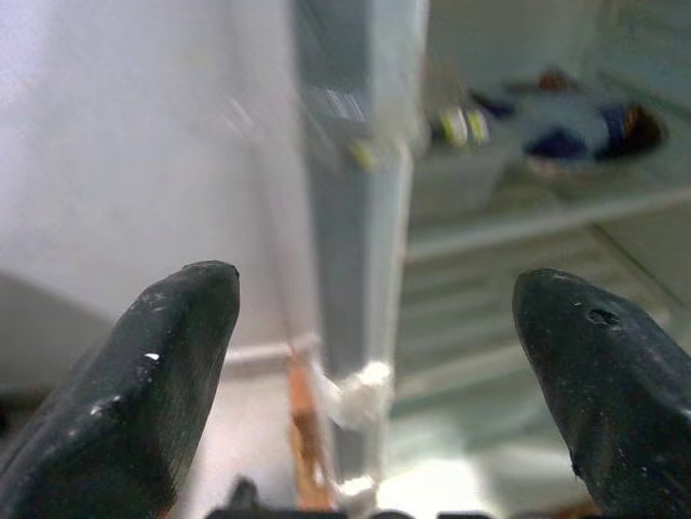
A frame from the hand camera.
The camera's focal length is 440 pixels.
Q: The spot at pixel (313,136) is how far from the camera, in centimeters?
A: Roughly 10.7 centimeters.
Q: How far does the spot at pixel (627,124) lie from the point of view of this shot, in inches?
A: The camera is 13.0 inches from the spot at pixel (627,124).
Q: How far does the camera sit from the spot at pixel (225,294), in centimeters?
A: Roughly 9.8 centimeters from the viewpoint.
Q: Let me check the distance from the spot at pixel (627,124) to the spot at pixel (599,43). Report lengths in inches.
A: Looks like 7.6 inches.
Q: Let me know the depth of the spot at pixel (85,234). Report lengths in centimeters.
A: The depth is 60.7 centimeters.
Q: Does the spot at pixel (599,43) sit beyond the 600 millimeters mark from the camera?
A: nope
